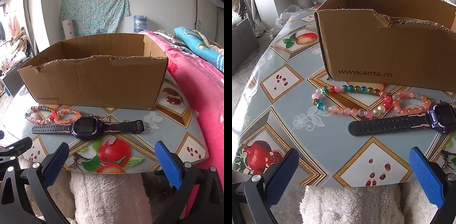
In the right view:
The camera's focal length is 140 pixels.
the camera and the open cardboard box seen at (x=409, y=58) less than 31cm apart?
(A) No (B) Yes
B

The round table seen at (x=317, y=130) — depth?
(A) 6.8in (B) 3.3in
A

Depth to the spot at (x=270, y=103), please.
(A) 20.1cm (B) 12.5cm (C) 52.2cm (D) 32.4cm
A

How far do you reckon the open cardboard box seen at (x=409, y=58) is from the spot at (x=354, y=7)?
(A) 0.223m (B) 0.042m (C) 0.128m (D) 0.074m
A

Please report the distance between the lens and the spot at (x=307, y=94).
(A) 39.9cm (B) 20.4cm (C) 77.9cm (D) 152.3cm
B

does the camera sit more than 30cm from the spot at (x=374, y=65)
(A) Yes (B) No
B

